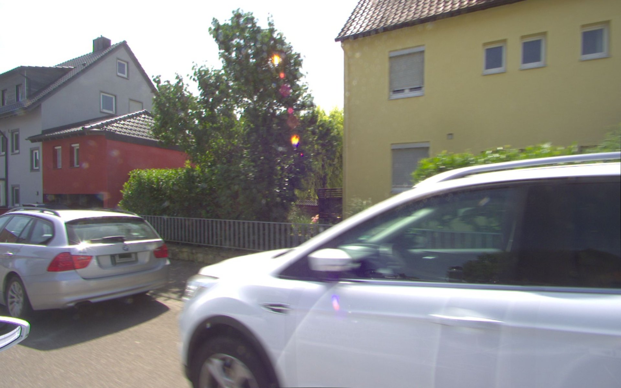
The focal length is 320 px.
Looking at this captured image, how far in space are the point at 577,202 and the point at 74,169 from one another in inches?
801

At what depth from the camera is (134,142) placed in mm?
16281

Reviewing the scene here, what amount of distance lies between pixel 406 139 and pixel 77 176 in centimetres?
1640

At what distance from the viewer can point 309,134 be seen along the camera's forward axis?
7.90 m

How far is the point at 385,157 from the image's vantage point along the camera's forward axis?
971cm

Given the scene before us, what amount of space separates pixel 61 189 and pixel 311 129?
53.9ft

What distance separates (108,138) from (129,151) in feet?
3.76

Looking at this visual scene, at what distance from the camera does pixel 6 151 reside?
20445 mm

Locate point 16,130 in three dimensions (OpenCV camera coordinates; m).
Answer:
(-18.11, -4.11, 19.55)

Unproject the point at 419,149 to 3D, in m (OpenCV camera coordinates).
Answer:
(3.21, -1.43, 9.39)

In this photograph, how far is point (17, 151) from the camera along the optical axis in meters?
19.8

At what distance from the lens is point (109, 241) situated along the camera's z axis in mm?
4237

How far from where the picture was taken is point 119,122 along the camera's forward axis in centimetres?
1701

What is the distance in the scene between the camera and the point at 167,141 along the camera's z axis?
861 centimetres

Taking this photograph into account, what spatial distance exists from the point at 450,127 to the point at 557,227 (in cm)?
838

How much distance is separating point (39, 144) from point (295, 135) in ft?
62.6

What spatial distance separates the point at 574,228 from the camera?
124 centimetres

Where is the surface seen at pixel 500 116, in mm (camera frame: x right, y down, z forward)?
(4972, -2101, 8322)

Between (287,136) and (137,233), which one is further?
(287,136)

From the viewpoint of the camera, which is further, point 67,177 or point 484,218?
point 67,177

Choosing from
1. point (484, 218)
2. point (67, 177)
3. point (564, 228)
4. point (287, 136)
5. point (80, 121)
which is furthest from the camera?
point (80, 121)

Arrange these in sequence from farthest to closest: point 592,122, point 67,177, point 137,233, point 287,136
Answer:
point 67,177 → point 592,122 → point 287,136 → point 137,233

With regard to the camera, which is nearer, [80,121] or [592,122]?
[592,122]
